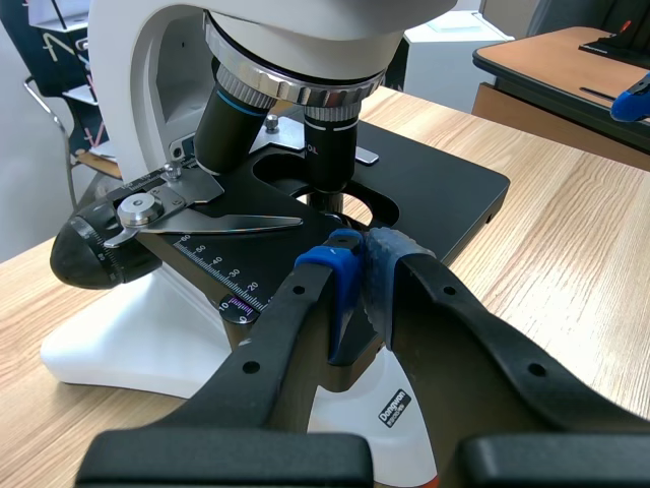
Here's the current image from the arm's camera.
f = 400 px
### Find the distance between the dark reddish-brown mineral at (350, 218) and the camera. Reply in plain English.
I'd need a view that shows the dark reddish-brown mineral, and this one doesn't.

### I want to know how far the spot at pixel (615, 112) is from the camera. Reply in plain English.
The depth is 25.9cm.

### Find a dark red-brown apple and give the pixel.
This image doesn't seem to have a dark red-brown apple in it.

